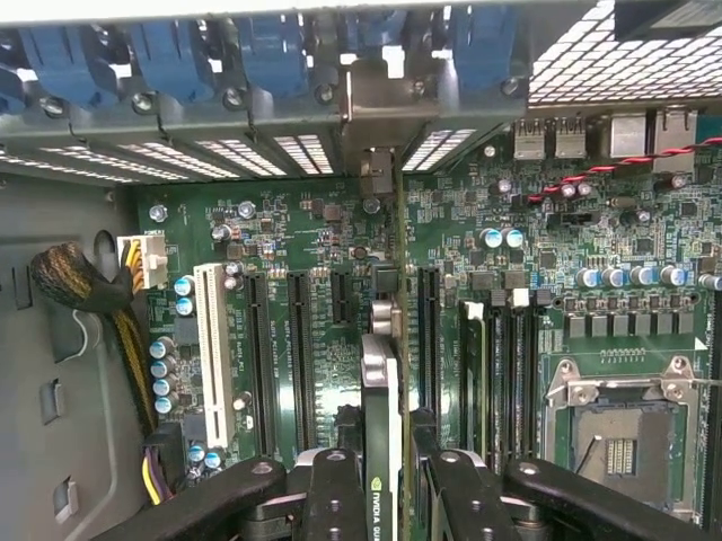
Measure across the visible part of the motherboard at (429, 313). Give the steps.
Physical size ≈ 27.1 cm
Endpoints: (158, 290), (712, 338)
Size in the image = √((712 − 158)² + (338 − 290)²) = 556 px
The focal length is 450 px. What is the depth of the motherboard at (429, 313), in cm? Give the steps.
Depth = focal length × physical size ÷ size in the image = 450 × 27.1 ÷ 556 = 21.9 cm
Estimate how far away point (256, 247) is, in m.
0.211
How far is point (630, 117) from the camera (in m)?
0.177
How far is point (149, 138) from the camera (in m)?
0.107
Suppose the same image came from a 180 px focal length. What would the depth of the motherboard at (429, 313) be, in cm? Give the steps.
Depth = focal length × physical size ÷ size in the image = 180 × 27.1 ÷ 556 = 8.8 cm
